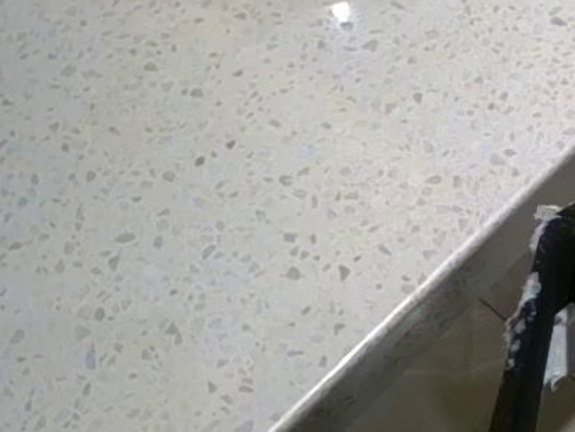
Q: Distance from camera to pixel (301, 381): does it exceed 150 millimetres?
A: yes
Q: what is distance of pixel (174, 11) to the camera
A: From the viewpoint of this photo, pixel (174, 11) is 348 millimetres away.
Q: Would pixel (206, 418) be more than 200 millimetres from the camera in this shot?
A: yes
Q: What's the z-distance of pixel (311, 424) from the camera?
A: The range from the camera to pixel (311, 424) is 267 millimetres.
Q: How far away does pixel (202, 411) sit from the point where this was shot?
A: The image puts pixel (202, 411) at a depth of 270 millimetres.
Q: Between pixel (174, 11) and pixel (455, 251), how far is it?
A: The direct distance between pixel (455, 251) and pixel (174, 11) works out to 142 millimetres.
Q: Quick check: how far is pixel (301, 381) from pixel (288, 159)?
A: The real-world distance between pixel (301, 381) and pixel (288, 159) is approximately 76 millimetres.
